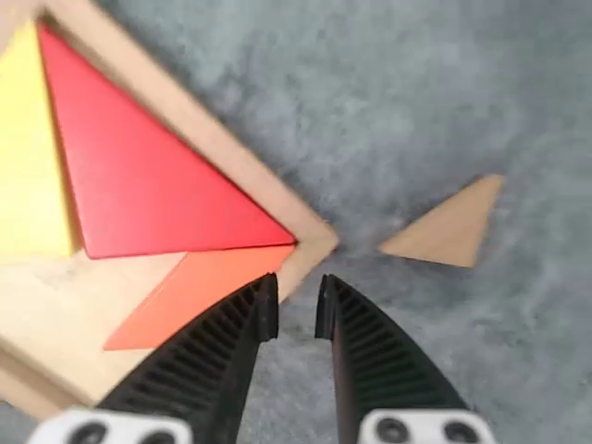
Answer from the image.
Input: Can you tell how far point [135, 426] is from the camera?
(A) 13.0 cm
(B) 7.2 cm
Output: B
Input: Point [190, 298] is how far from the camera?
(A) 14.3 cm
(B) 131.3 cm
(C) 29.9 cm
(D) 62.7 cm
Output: A
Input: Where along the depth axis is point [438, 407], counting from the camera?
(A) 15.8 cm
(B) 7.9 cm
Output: B
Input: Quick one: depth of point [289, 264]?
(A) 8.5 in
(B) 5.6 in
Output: B
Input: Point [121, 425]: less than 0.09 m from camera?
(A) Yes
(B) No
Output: A
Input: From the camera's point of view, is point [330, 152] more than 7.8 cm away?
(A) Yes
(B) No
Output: A
